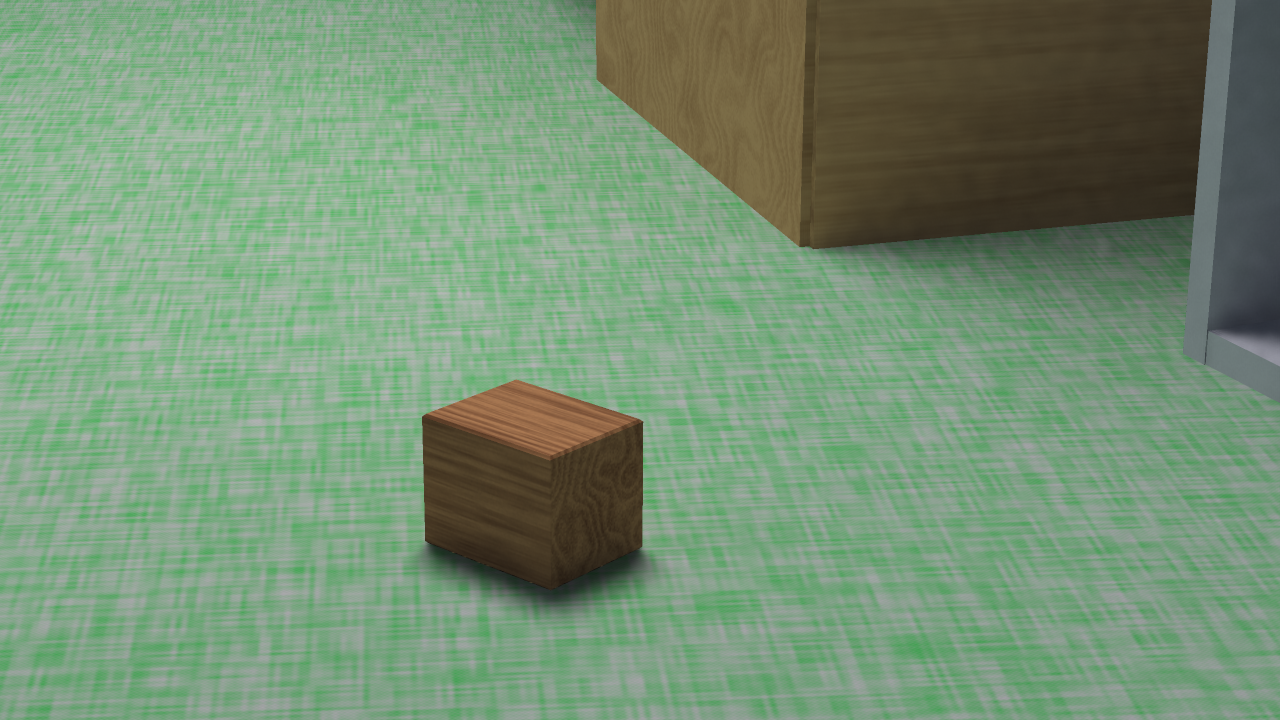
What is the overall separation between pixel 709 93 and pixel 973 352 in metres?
0.215

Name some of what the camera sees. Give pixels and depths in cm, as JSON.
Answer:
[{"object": "block", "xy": [533, 482], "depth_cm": 60.8}]

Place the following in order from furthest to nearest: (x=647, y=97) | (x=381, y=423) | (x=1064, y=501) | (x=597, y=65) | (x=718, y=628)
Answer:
1. (x=597, y=65)
2. (x=647, y=97)
3. (x=381, y=423)
4. (x=1064, y=501)
5. (x=718, y=628)

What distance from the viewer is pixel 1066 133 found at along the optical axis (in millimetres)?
886

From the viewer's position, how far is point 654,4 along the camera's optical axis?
1007 millimetres

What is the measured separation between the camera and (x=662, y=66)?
100.5 centimetres

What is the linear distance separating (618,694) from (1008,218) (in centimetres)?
37.3

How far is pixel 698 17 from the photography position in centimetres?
95.5

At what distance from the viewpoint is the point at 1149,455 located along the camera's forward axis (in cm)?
69.8

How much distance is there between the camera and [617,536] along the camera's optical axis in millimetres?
629

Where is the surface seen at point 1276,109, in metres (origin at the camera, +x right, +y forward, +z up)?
(0.186, 0.747, 0.073)

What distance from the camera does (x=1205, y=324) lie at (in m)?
0.763

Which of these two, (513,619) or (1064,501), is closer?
(513,619)

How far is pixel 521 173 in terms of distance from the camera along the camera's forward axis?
0.959m

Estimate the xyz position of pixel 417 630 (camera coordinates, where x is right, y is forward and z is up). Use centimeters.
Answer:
(-5.2, 59.5, -6.3)

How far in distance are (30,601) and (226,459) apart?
95 mm

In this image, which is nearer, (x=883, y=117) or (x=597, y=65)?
(x=883, y=117)

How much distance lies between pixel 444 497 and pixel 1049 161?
336 millimetres
